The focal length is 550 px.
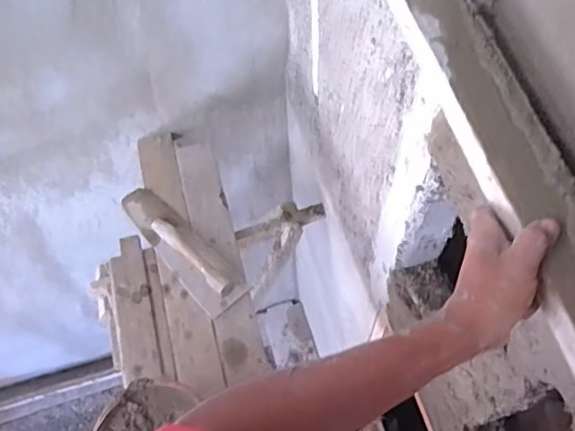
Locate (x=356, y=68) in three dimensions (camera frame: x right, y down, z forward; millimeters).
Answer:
(134, -286, 1081)

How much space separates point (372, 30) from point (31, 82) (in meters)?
1.066

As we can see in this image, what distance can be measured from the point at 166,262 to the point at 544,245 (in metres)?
1.309

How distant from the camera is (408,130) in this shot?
2.813 feet

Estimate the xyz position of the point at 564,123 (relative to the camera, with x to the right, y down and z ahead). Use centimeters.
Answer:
(23.6, -7.8, 47.3)

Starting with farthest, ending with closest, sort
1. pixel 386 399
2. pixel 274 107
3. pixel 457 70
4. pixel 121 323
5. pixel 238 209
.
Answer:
pixel 238 209
pixel 274 107
pixel 121 323
pixel 457 70
pixel 386 399

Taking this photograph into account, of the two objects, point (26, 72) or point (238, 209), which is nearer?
point (26, 72)

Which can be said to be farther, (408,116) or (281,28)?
(281,28)

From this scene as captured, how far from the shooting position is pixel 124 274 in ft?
5.289

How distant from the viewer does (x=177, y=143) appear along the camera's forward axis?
1.897 m

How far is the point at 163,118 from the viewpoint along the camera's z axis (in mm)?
1843

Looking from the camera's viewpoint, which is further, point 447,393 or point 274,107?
point 274,107

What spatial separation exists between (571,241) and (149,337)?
1276 millimetres

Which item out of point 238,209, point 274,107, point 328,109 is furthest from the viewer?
point 238,209

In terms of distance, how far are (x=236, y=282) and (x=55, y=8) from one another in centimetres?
84.8

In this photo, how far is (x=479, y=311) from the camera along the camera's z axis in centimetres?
41.4

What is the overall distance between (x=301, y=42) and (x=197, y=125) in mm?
494

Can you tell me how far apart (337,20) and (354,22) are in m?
0.132

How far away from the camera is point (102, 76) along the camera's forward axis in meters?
1.630

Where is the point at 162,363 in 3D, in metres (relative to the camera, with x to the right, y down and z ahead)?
(-0.330, 0.393, 1.465)

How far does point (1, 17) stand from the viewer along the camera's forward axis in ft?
4.459

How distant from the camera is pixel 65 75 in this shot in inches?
62.25

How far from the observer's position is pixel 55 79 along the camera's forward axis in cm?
158.2
